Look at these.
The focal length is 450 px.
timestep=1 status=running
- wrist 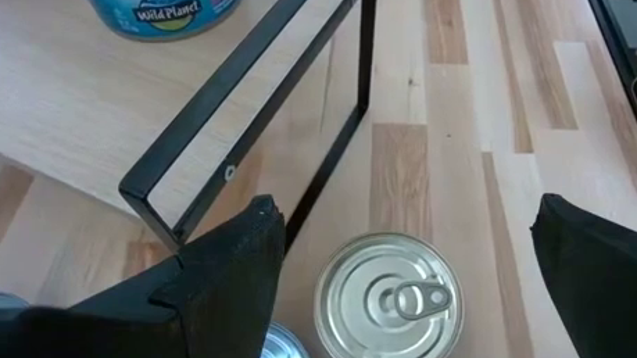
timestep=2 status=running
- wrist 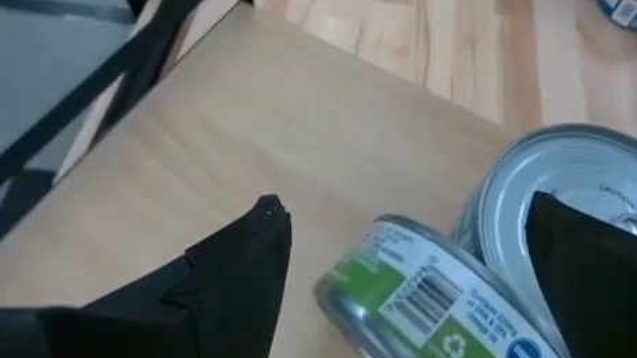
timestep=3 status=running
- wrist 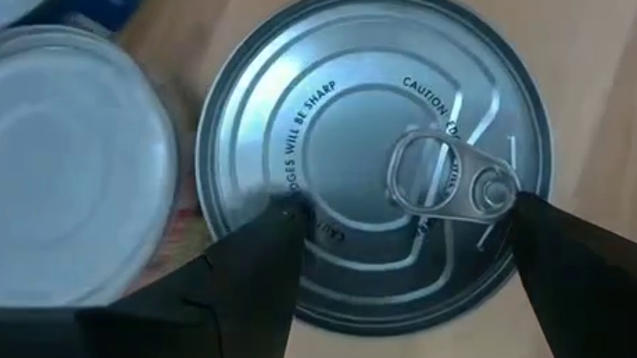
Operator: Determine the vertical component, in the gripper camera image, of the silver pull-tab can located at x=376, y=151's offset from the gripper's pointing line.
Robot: 16 mm up.
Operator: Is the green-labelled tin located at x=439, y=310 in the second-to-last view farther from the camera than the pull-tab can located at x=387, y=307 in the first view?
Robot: No.
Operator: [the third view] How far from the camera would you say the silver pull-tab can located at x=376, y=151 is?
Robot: 109 mm.
